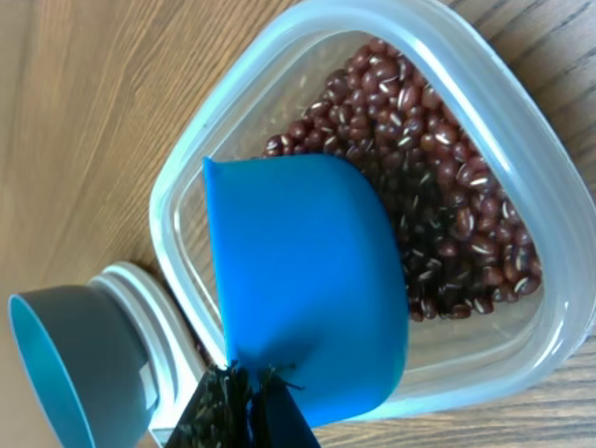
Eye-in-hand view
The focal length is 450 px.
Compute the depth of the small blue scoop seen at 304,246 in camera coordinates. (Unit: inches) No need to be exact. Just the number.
4
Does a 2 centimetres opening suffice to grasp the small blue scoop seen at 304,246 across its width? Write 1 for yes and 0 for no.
0
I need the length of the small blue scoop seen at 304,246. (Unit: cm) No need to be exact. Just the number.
7
